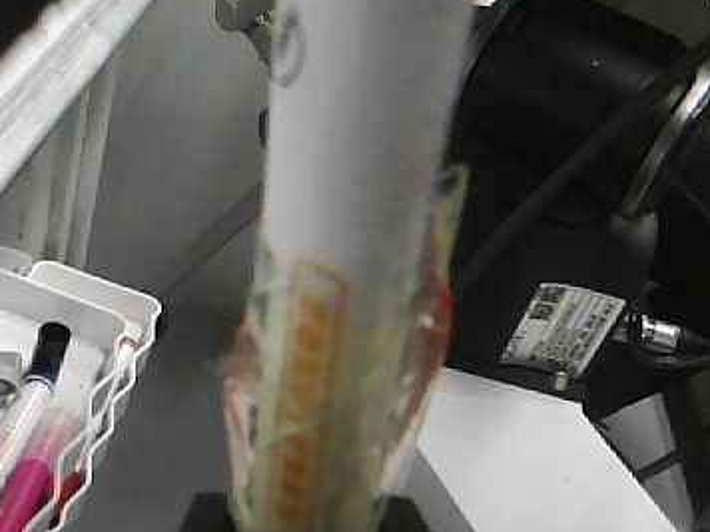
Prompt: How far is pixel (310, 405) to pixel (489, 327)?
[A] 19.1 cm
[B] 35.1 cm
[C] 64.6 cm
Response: [B]

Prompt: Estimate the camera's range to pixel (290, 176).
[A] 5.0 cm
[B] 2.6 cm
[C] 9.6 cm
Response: [C]

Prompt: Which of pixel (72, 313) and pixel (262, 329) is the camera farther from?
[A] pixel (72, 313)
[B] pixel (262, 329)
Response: [A]

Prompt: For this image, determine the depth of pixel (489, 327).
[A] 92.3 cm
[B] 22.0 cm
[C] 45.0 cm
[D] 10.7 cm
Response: [C]

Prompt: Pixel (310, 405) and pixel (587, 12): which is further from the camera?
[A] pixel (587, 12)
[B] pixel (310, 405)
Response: [A]

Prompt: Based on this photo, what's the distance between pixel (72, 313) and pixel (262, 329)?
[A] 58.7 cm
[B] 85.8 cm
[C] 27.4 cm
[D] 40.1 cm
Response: [D]

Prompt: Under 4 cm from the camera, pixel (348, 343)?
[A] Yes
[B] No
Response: [B]

